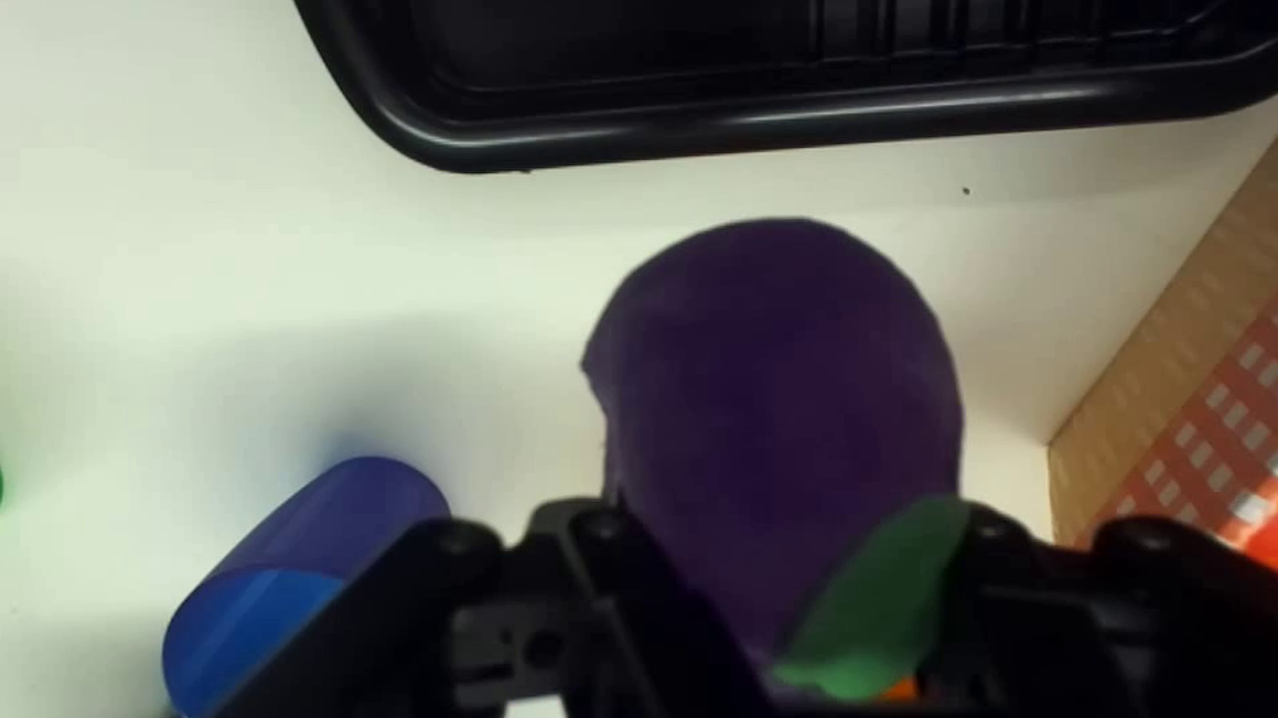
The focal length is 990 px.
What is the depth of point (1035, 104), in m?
0.23
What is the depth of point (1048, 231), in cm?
27.1
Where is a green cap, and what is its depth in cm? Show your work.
Location: (862, 643)
Opposite edges: (821, 690), (966, 503)
Span in pixels = √((966 - 821)² + (690 - 503)²) = 237 px
True span ≈ 3.1 cm
Depth = focal length × true span / span in pixels = 990 × 3.1 / 237 = 12.9 cm
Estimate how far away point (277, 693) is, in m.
0.10
